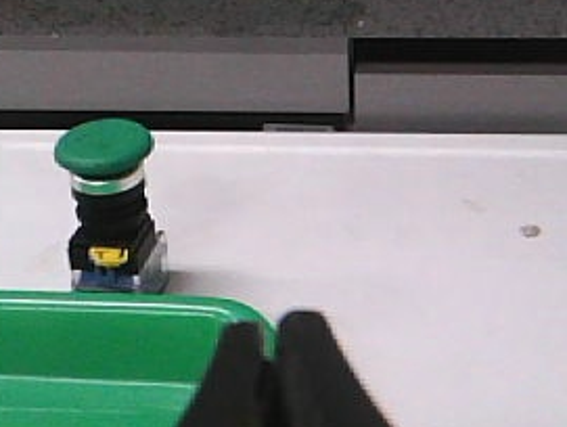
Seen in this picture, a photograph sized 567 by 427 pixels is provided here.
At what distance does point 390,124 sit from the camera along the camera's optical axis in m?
0.565

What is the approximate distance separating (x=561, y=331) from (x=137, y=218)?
17.2 cm

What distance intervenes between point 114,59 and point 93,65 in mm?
13

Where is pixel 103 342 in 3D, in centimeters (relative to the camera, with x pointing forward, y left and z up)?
(39.2, 6.8, -4.8)

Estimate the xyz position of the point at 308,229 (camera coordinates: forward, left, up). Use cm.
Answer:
(48.0, -1.2, -0.7)

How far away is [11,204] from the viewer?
0.509m

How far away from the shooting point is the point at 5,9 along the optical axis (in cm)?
53.1

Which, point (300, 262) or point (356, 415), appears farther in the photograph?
point (300, 262)

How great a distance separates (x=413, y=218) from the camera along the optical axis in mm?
485

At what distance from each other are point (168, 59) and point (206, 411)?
0.476m

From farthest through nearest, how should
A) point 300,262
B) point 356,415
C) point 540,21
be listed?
point 540,21 → point 300,262 → point 356,415

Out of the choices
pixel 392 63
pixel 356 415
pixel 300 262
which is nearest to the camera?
pixel 356 415

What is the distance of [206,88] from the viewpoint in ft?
1.848

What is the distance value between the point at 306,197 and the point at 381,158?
55mm

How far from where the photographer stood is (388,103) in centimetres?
55.7

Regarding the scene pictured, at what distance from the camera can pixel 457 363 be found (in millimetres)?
399

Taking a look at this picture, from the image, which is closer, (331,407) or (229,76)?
(331,407)

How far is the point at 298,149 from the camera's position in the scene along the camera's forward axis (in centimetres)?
54.3

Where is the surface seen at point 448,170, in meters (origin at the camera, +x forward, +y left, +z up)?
(0.521, -0.083, 0.022)

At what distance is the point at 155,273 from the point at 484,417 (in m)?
0.143

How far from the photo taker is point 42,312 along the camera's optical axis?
1.289 ft

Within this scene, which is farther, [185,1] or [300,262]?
[185,1]

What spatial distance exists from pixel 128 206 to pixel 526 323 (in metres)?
0.164
